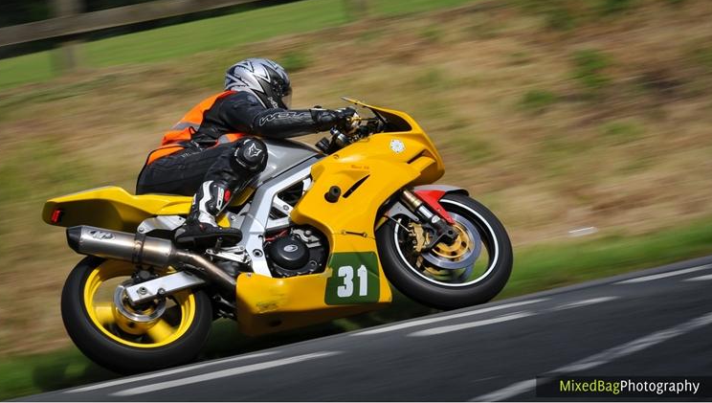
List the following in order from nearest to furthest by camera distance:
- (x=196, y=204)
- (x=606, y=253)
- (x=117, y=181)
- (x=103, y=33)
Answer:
(x=196, y=204) < (x=606, y=253) < (x=117, y=181) < (x=103, y=33)

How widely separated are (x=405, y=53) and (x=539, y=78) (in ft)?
5.89

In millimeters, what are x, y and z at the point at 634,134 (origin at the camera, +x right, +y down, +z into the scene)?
(2614, -628, 18987)

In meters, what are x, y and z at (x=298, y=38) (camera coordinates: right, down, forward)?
(-0.65, -1.82, 22.70)

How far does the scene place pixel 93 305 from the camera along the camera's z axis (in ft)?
36.0

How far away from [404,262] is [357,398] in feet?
11.0

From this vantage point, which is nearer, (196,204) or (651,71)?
(196,204)

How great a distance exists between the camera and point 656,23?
22.5 m

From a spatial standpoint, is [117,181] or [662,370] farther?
[117,181]

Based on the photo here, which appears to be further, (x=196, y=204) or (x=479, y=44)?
(x=479, y=44)

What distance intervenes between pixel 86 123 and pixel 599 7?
6267 millimetres

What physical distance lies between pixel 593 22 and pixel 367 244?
11270 millimetres

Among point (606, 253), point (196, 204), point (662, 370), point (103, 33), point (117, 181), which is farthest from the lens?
point (103, 33)

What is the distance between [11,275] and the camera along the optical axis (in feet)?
52.5

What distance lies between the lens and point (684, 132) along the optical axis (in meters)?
19.1

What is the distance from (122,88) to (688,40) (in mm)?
6072

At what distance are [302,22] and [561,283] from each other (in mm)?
10136

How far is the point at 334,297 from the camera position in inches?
453

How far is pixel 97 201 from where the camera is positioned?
38.0ft

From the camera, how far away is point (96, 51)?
22.3 metres

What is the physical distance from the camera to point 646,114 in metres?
19.5

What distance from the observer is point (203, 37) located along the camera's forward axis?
23.1 meters

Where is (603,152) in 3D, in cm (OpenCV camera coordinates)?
(226, -45, 1852)
